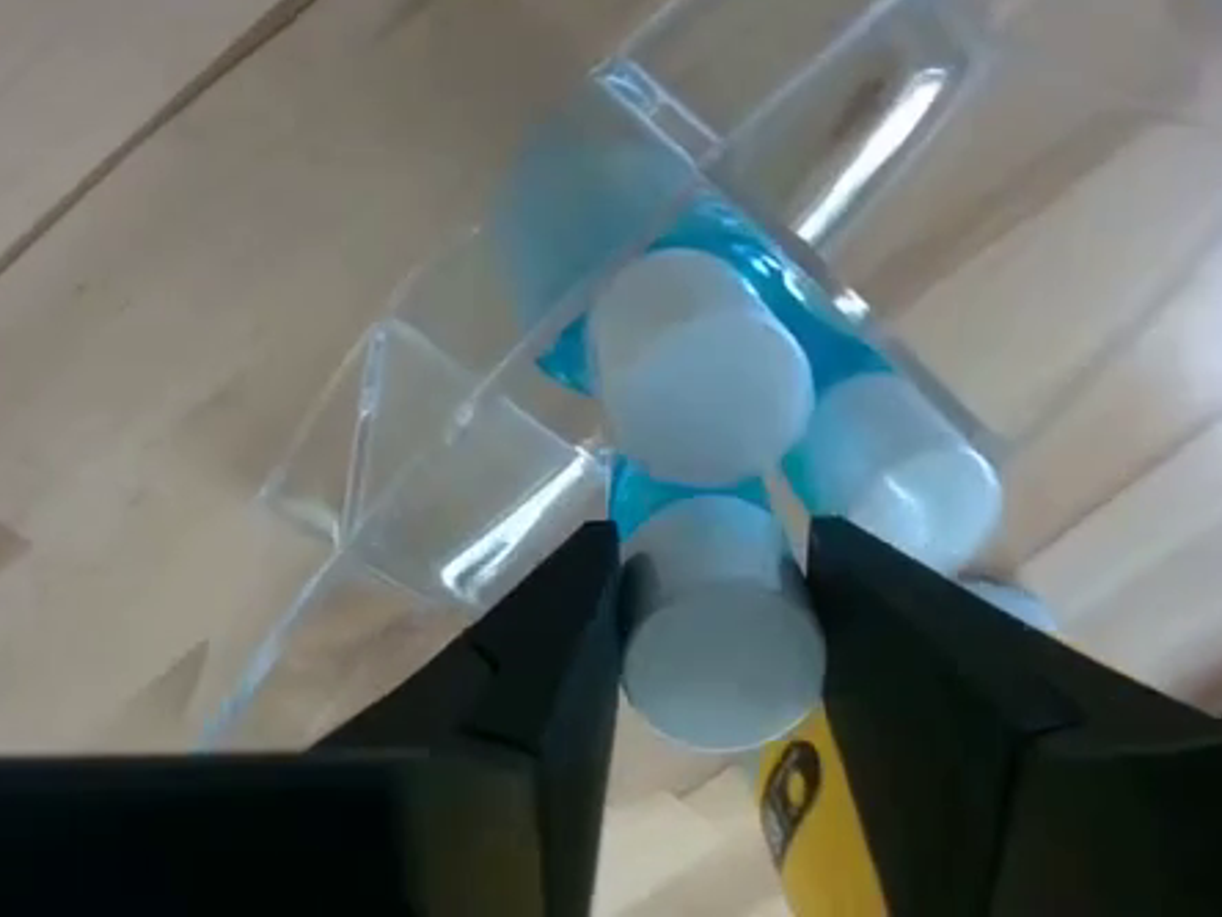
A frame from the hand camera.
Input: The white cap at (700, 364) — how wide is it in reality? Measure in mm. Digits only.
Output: 30
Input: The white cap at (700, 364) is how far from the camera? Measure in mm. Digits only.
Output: 99
